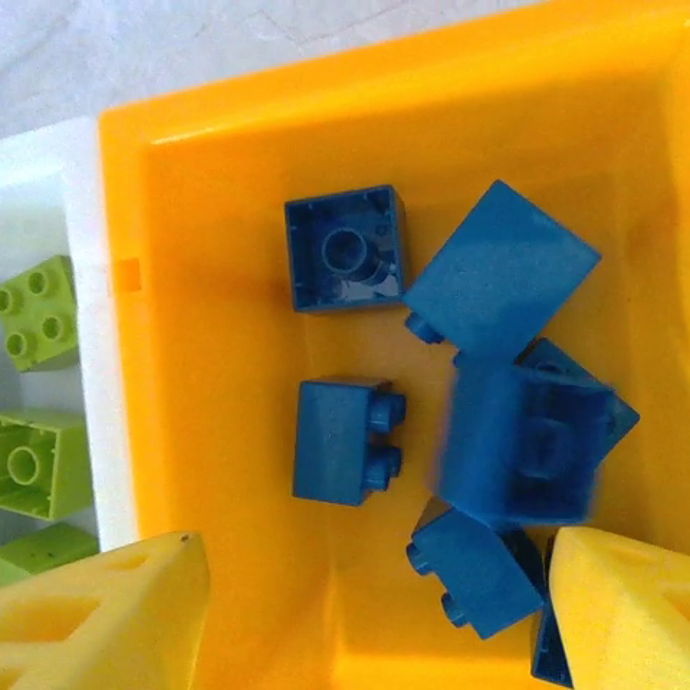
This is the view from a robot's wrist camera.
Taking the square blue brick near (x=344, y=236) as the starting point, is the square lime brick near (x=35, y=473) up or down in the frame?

Down

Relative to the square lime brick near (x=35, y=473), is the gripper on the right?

Yes

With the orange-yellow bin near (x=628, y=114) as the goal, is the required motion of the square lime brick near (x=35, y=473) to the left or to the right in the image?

Right

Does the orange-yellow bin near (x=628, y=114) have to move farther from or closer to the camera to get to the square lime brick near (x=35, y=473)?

Farther

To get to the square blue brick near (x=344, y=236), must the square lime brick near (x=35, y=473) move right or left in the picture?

Right

